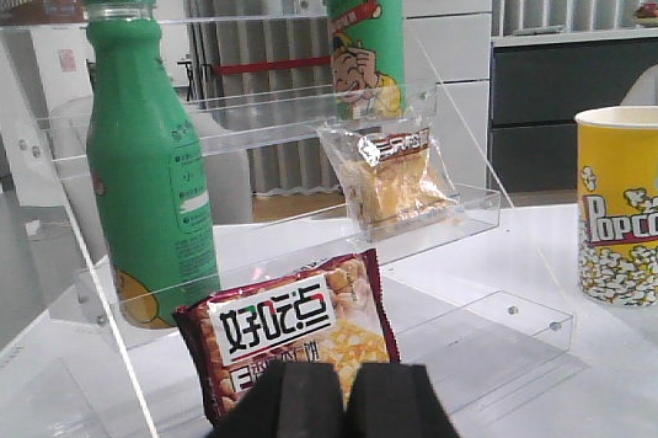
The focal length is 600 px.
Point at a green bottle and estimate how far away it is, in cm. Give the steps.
Position in the image: (151, 185)
Endpoints: (90, 170), (200, 150)
Size in the image = √((200 - 90)² + (170 - 150)²) = 112 px
Real size ≈ 6.4 cm
Depth = focal length × real size / size in the image = 600 × 6.4 / 112 = 34.3 cm
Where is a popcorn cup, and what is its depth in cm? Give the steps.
Position in the image: (636, 203)
Endpoints: (648, 106), (648, 305)
Size in the image = 305 - 106 = 199 px
Real size ≈ 19.7 cm
Depth = focal length × real size / size in the image = 600 × 19.7 / 199 = 59.4 cm
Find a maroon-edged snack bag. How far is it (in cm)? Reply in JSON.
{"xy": [292, 325], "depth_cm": 36.8}
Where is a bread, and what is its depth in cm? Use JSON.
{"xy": [390, 183], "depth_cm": 47.8}
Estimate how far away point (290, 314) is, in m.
0.369
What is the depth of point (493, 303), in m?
0.617
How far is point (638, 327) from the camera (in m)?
0.548
